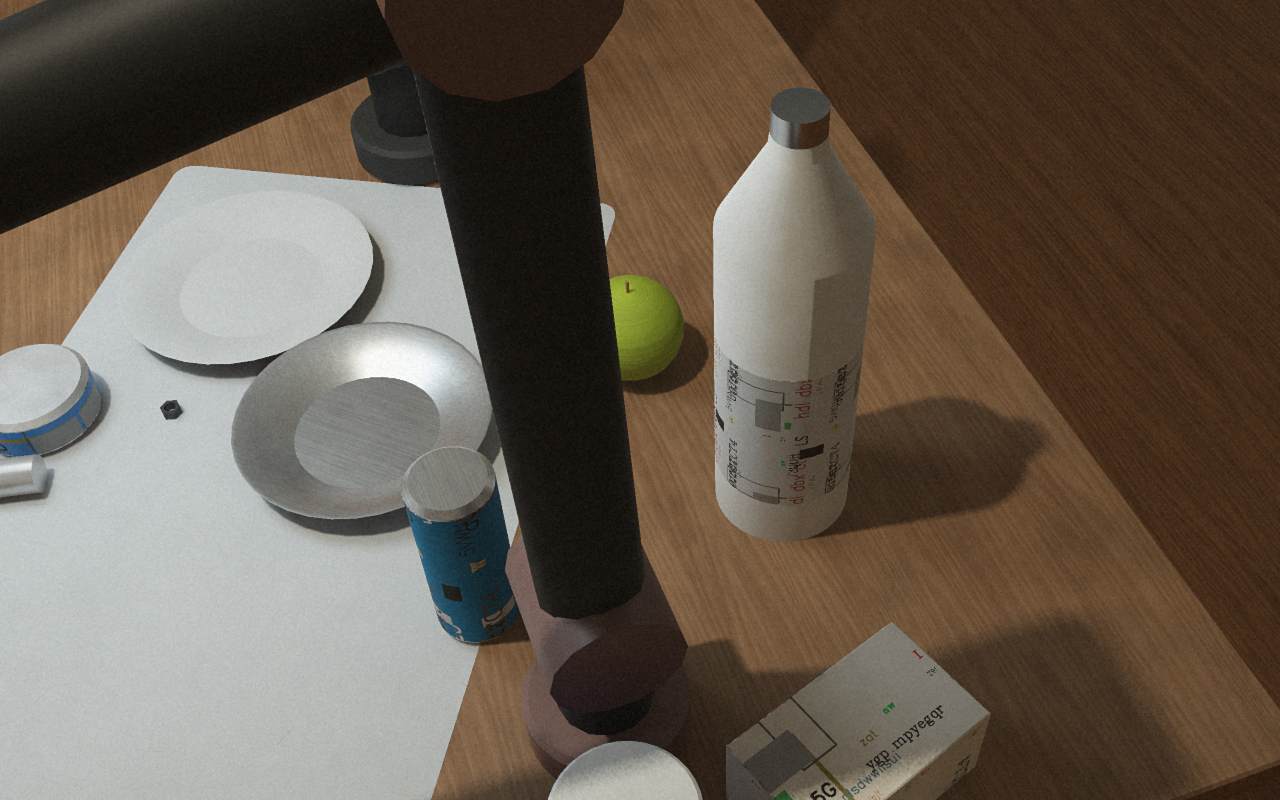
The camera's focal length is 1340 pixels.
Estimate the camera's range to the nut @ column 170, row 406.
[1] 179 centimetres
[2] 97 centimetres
2
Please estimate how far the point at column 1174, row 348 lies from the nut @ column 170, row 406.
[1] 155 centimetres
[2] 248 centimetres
1
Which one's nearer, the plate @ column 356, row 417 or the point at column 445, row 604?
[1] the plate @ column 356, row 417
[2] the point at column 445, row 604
2
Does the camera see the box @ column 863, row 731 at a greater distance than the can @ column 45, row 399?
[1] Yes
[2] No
2
